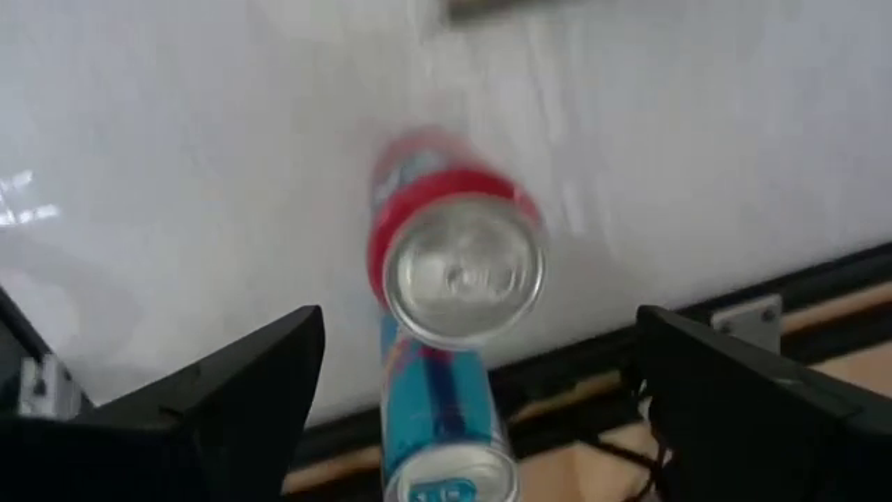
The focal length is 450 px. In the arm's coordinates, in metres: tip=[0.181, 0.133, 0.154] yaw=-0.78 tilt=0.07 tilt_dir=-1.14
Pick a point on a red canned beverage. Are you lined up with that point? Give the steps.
Red canned beverage: at (456, 239)
Going straight down, the gripper lands at: (465, 258)
Gap right in the picture ~ -0.003 m
Gap up in the picture ~ 0.007 m
Picture right, in the arm's axes = (cos(yaw), sin(yaw)) = (cos(-0.78), sin(-0.78)) = (0.711, -0.703)
Picture up, in the arm's axes = (-sin(yaw), cos(yaw)) = (0.703, 0.711)
Move = gap right * picture right + gap up * picture up = -0.003 * (0.711, -0.703) + 0.007 * (0.703, 0.711) = (0.003, 0.007) m
New position = tip + move = (0.181, 0.133) + (0.003, 0.007) = (0.184, 0.140) m
Distance to move = sqrt(0.003**2 + 0.007**2) = 0.008 m
Lined up (within 0.02 m)? 0.008 < 0.02, so yes
